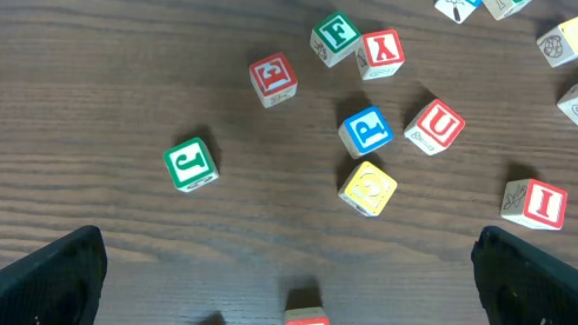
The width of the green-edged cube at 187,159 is 31 millimetres.
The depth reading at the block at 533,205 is 284 millimetres.
